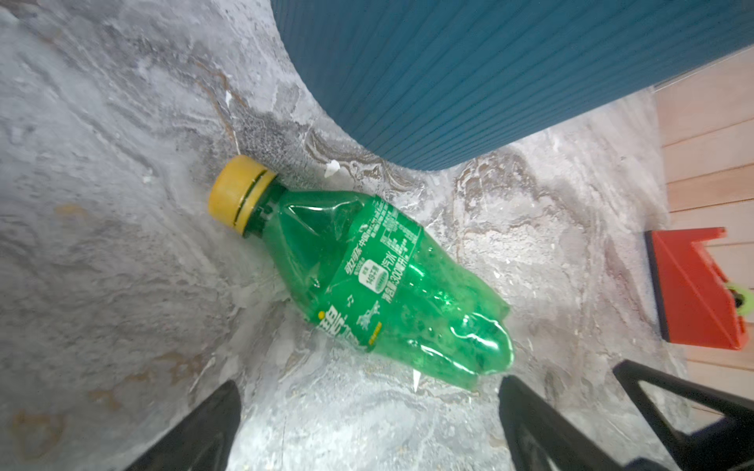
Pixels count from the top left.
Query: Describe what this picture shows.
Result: A green plastic bottle with a yellow cap lies on a grey marbled surface beside a ribbed blue object, with a red object at the right and dark gripper parts at the bottom edge.
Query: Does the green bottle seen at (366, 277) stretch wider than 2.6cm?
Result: Yep
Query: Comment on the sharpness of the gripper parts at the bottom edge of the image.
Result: Blurry and out of focus
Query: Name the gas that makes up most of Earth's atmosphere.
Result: Nitrogen
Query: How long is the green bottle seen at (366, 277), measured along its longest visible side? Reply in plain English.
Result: About 15.6cm.
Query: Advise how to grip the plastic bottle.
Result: Grip it gently around the middle of its body so the thin plastic doesn't get crushed.
